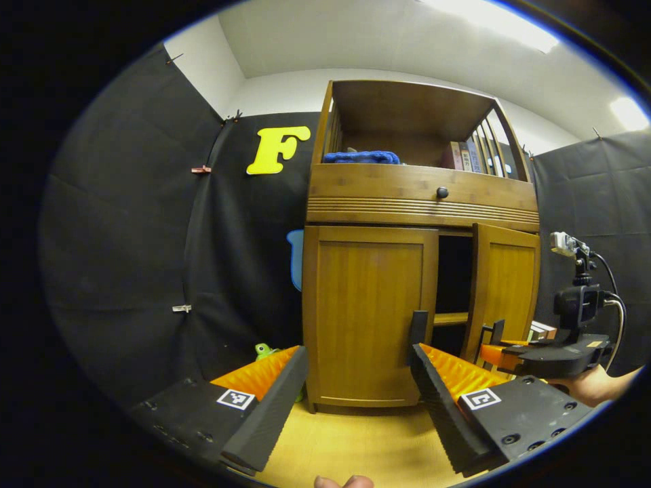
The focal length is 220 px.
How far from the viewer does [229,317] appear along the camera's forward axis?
2.942 feet

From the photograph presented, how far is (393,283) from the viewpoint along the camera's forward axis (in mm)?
414

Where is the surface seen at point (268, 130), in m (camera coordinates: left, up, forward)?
(0.322, 0.671, 0.975)

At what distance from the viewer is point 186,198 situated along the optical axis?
837 millimetres

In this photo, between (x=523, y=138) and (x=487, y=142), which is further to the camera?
(x=523, y=138)

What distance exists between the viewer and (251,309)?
35.43 inches

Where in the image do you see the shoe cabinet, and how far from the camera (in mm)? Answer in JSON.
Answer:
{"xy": [420, 196], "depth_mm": 410}

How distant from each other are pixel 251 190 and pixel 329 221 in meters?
0.64

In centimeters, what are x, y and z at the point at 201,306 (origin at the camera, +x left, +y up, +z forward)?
(59.6, -32.1, 86.9)

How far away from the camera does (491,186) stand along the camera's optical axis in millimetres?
370

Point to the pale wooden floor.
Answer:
[359, 447]

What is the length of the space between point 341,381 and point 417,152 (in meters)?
0.99

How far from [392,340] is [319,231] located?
0.31 meters

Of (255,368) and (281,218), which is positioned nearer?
(255,368)

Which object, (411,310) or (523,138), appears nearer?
(411,310)

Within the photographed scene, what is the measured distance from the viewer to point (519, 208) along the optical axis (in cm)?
34.9

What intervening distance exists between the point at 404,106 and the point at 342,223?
1.998 ft

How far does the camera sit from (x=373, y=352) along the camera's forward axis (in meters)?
0.41

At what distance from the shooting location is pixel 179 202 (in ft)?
2.62
